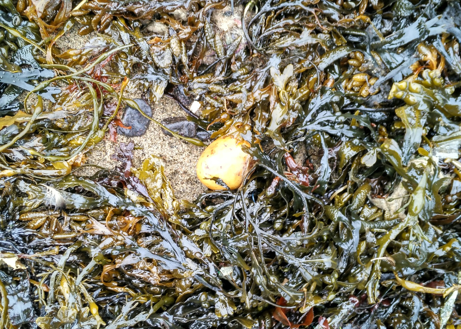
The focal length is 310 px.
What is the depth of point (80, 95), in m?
0.374
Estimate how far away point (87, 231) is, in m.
0.363
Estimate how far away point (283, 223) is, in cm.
37.7
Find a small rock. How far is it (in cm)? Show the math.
Position in the image: (135, 119)
Edges: (127, 136), (145, 102)
Size in pixels = sqrt((145 - 127)**2 + (136 - 102)**2) = 38 px
Actual size ~ 4.9 cm
Depth = focal length * actual size / size in pixels = 310 * 4.9 / 38 = 40.0 cm
